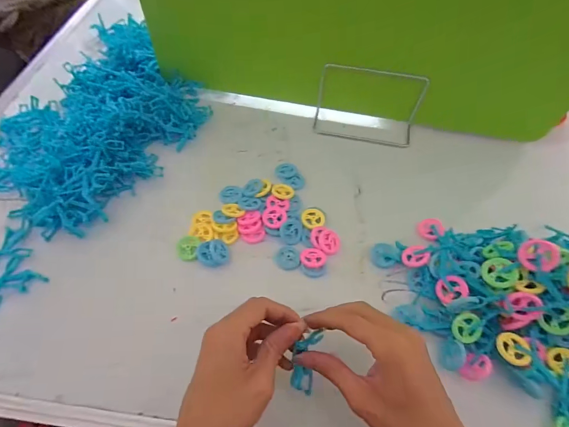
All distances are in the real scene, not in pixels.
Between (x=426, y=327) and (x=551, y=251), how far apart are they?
13.2 centimetres

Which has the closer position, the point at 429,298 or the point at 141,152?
the point at 429,298

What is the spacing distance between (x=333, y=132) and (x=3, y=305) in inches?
18.51

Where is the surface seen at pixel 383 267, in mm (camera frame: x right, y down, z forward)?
(117, 63, 384)

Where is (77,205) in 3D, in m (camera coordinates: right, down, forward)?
(-0.249, -0.009, 0.383)

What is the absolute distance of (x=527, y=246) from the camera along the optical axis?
0.315 metres

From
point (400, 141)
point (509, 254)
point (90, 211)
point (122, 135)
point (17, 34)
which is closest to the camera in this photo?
point (509, 254)

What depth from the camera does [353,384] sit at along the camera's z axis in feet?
0.804

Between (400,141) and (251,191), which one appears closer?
(251,191)

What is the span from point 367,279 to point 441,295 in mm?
77

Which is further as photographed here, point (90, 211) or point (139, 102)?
point (139, 102)

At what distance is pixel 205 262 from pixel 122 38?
0.418 meters

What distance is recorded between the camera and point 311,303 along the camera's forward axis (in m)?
0.359

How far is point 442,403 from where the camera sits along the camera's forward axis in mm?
239

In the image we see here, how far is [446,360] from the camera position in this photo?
0.329 metres

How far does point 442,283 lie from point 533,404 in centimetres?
12.8

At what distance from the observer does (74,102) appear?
0.475 meters

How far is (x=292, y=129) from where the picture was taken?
0.514m

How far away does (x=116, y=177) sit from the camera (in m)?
0.415

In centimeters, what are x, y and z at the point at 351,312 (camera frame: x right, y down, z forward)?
(5.5, 8.2, 26.9)

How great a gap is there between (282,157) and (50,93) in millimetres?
411

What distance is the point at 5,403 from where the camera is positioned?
0.960ft

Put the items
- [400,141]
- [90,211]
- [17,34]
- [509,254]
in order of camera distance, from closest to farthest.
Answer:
1. [509,254]
2. [90,211]
3. [400,141]
4. [17,34]
